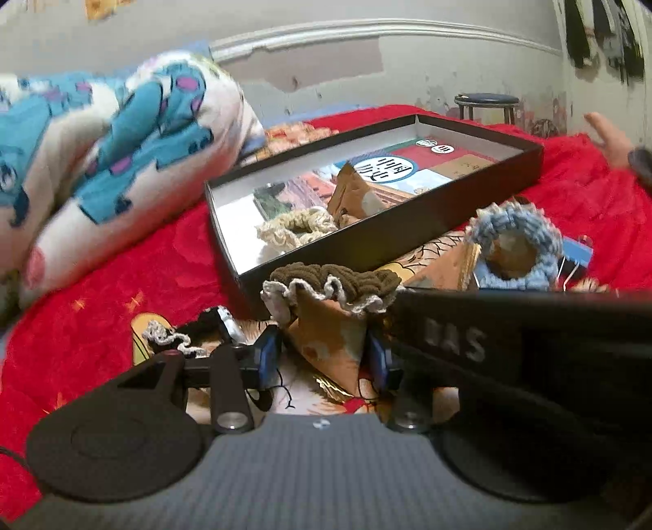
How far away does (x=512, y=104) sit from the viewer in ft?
3.105

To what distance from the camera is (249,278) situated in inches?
6.57

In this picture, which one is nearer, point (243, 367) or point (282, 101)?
point (243, 367)

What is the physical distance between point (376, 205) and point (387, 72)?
50.47 inches

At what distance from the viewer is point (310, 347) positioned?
0.133m

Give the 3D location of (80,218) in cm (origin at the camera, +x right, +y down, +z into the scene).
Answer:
(-29.4, -4.9, 28.2)

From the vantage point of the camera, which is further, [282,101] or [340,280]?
[282,101]

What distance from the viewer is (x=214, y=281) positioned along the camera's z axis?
23.2 centimetres

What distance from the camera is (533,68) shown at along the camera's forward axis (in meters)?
1.485

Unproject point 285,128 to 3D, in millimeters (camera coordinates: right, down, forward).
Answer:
(-86, -308, 669)

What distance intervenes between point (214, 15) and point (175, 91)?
33.79 inches

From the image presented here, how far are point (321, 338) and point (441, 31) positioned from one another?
1.703 metres

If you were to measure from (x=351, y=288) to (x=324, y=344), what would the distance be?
0.094 ft

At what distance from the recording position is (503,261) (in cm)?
16.4

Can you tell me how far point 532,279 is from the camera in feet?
0.454

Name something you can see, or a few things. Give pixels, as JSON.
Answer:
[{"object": "cream scrunchie", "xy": [295, 226]}]

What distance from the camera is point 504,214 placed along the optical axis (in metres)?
0.152

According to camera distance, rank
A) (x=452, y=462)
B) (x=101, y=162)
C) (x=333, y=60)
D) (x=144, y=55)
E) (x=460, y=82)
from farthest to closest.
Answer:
(x=460, y=82), (x=333, y=60), (x=144, y=55), (x=101, y=162), (x=452, y=462)
